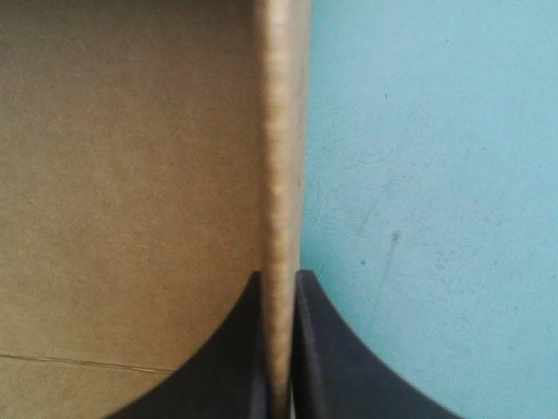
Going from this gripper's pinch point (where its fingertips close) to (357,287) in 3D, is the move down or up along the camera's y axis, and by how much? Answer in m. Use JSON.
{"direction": "down", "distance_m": 0.056}

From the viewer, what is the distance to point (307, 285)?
107mm

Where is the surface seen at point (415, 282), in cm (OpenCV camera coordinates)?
(12.1, 8.2, 38.3)

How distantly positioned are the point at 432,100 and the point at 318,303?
382mm

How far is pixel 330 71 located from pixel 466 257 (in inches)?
9.06

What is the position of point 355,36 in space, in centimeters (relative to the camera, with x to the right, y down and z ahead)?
(8.4, -16.6, 47.0)

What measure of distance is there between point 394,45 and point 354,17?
57mm

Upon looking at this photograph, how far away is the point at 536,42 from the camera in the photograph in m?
0.441

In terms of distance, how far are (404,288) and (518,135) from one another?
0.600 feet

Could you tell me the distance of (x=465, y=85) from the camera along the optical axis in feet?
1.429

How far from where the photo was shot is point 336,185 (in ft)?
1.379

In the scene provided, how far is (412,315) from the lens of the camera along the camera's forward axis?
37.5 cm

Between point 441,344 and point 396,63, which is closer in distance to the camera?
point 441,344

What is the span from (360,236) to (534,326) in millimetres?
157

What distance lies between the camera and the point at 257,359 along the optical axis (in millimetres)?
77

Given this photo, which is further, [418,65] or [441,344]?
[418,65]

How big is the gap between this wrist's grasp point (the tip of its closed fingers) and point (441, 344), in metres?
0.295

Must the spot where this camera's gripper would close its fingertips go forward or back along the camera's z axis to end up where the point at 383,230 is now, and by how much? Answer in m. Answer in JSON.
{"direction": "forward", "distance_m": 0.278}

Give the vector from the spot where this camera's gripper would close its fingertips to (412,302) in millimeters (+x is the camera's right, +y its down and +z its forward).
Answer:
(116, 67, 256)

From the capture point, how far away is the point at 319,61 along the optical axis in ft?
1.529

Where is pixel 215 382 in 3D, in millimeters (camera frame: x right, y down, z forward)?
(-10, 31, 69)

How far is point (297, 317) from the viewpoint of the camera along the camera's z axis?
0.093 meters

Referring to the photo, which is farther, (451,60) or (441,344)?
(451,60)

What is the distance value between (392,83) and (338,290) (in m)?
0.218

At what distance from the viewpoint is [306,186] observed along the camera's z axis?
424 mm
